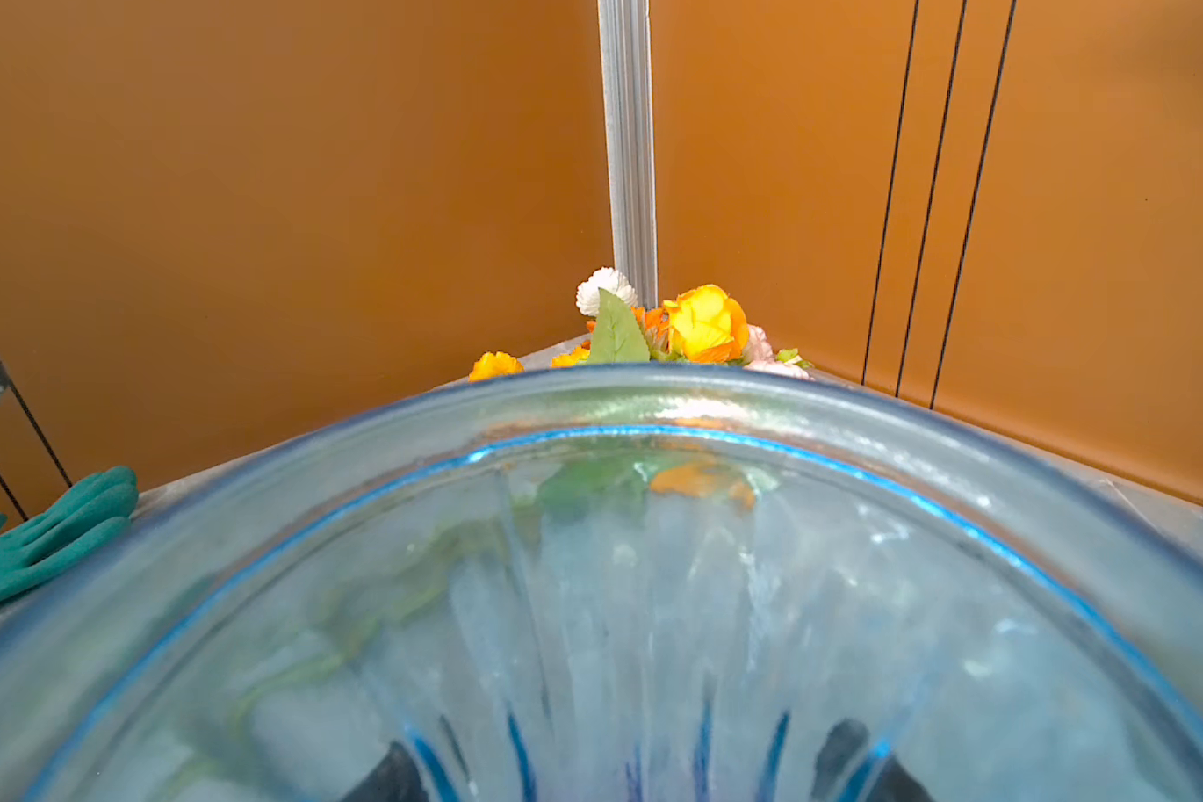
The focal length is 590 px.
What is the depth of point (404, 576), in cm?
7.1
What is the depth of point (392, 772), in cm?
5.9
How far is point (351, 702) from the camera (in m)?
0.062
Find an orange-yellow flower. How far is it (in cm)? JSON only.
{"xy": [707, 319], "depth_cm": 46.1}
